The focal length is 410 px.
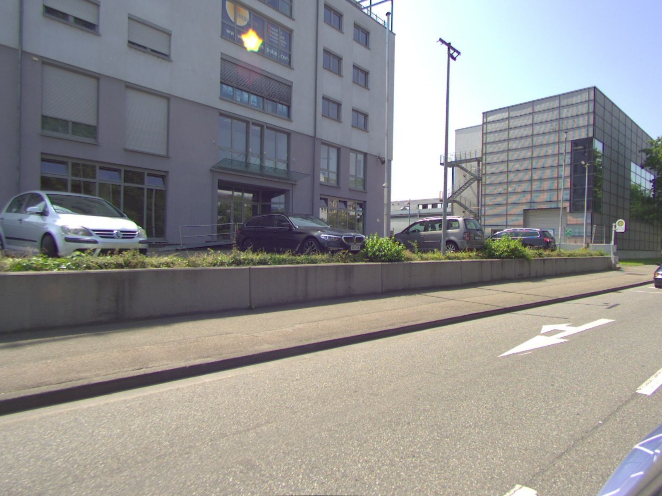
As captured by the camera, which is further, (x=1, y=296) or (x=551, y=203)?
(x=551, y=203)

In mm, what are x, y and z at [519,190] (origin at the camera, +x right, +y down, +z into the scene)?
(19474, -5747, 42973)

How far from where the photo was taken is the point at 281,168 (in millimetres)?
21813

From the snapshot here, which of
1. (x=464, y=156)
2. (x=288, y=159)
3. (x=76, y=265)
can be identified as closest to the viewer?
(x=76, y=265)

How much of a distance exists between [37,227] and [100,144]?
10.1m

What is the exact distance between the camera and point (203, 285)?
7.59 m

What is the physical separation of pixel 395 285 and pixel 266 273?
14.2 ft

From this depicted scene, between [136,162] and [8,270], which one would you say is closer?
[8,270]

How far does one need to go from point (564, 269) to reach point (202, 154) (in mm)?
18523

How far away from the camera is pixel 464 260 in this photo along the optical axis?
46.3ft

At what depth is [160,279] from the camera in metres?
7.05

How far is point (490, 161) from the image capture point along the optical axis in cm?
4530

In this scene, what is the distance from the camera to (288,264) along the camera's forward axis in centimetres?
901

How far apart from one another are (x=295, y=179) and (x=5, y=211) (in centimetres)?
1647

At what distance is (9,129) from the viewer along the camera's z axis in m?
14.0

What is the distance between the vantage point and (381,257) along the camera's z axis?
11.6m

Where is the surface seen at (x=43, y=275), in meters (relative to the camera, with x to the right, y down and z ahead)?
(-4.22, 0.39, 5.91)

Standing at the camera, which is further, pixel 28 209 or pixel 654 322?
pixel 654 322

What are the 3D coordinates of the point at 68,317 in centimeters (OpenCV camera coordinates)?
(-397, 102, 609)

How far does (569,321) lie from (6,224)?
1183 centimetres

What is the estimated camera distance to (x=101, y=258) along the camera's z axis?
22.6 feet

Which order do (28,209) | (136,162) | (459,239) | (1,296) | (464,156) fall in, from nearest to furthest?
(1,296) < (28,209) < (459,239) < (136,162) < (464,156)

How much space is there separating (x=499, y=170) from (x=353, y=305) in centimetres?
4068
